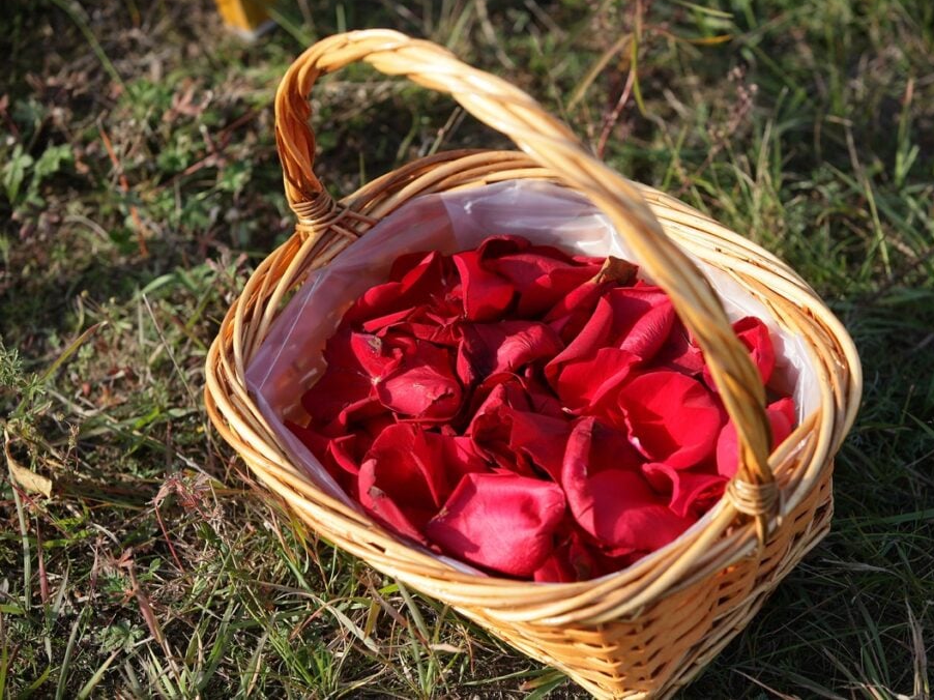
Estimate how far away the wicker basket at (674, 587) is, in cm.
70.7
